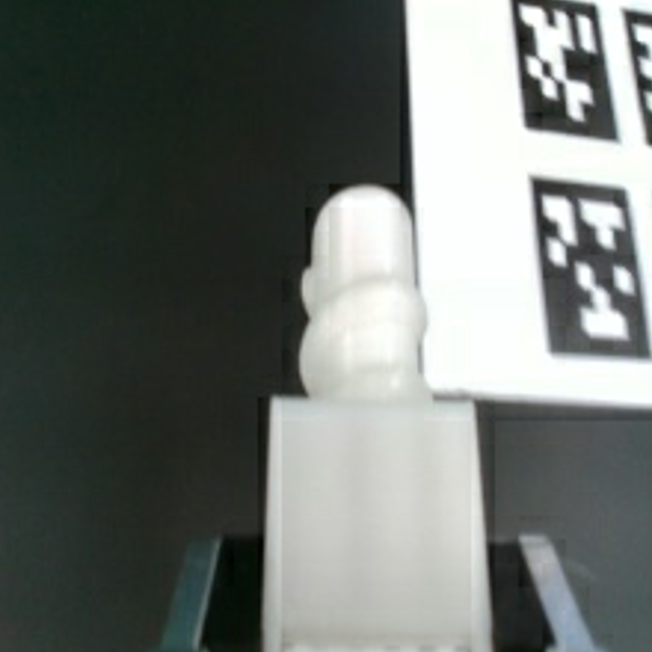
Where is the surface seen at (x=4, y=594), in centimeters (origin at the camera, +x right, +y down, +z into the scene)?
(-10.1, 4.7, 14.8)

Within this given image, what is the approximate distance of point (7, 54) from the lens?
0.195 meters

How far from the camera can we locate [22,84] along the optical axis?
19.3 centimetres

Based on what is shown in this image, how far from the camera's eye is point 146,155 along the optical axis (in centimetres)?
19.2

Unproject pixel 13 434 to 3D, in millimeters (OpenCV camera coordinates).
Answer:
(-105, 21, 160)

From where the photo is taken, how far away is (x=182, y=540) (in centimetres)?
15.8

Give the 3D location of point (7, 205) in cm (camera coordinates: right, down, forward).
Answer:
(-12.1, -2.6, 17.9)

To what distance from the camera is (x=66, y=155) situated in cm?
18.8

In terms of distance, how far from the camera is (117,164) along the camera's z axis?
18.9 centimetres

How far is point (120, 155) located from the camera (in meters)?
0.191

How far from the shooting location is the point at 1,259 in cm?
17.4

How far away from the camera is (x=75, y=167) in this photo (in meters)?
0.187
